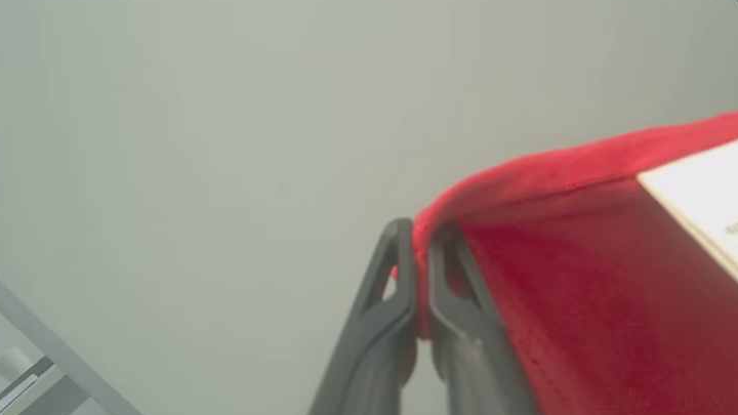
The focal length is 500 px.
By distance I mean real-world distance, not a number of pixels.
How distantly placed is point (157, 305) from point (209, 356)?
82mm

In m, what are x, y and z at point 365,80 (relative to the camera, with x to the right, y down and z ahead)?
(-0.004, -0.147, 0.585)

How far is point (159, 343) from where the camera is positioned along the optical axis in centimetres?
61.4

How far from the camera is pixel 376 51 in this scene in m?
0.581

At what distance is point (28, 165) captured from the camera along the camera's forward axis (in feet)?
1.859

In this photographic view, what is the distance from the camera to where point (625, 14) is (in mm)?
597

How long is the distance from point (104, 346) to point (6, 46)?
336 mm

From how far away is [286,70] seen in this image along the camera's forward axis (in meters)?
0.575

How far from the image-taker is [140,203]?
585mm

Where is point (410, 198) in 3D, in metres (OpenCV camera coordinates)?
(0.050, -0.011, 0.612)

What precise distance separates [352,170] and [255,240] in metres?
0.134

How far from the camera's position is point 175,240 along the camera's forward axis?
596 mm

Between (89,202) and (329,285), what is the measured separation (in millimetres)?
274

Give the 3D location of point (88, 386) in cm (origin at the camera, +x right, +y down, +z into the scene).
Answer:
(-30.9, 19.8, 61.4)

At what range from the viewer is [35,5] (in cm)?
54.0

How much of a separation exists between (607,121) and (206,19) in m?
0.494

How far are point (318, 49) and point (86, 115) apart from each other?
0.254 meters

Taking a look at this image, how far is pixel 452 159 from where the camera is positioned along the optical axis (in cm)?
61.0
